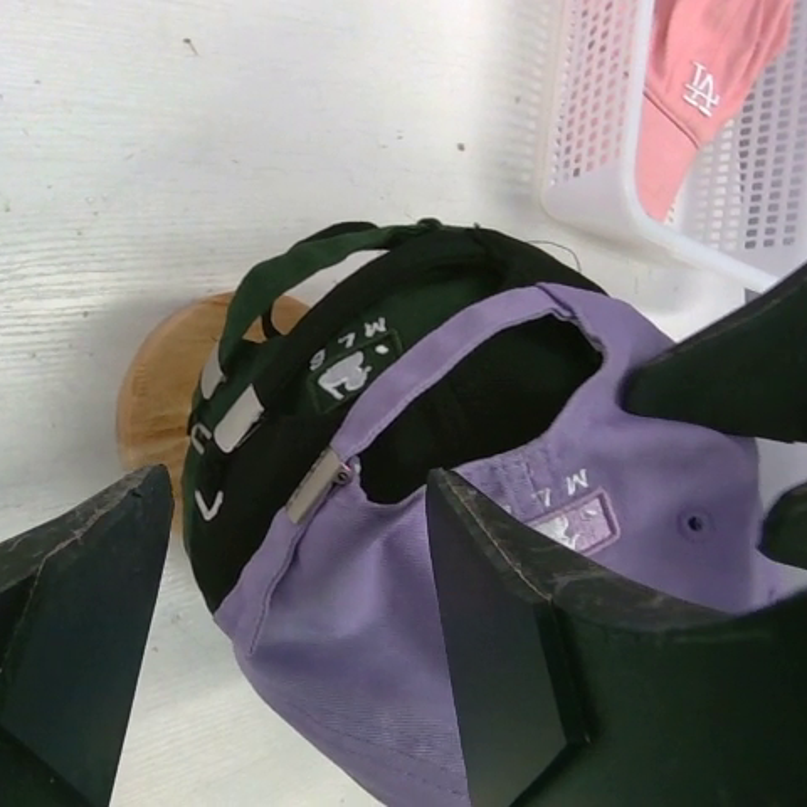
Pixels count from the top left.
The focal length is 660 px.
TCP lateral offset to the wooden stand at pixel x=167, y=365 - Left by 7.9 centimetres
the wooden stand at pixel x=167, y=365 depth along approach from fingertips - 16.5 centimetres
